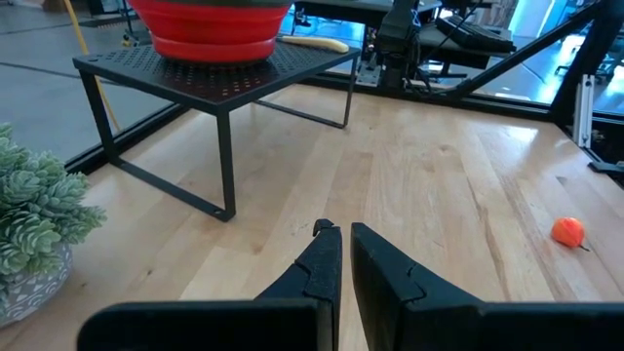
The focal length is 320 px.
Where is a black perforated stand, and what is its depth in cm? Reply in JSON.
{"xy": [213, 89], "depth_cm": 30.1}
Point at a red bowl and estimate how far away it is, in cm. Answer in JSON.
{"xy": [202, 33], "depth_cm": 30.9}
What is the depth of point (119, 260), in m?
0.293
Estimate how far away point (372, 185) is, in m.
0.429
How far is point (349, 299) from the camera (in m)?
0.278
